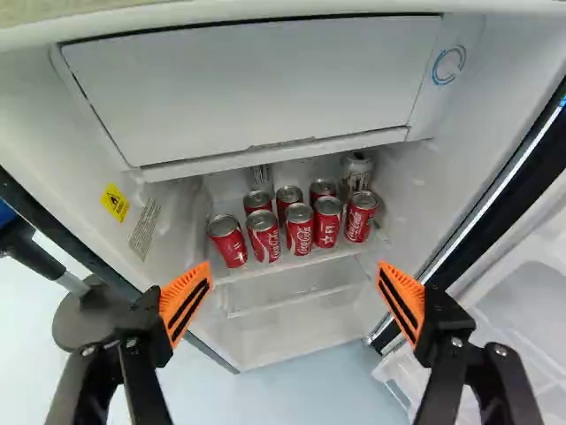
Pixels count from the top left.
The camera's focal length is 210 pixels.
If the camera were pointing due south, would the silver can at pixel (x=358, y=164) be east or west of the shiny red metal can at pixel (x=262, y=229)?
West.
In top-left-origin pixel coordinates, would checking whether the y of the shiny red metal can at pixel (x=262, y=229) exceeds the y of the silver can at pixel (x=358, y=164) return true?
Yes.
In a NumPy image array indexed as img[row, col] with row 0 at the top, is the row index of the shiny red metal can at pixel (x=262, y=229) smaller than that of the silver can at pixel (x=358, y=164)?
No.
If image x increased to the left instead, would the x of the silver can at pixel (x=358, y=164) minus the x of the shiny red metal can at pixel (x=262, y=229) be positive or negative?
Negative.
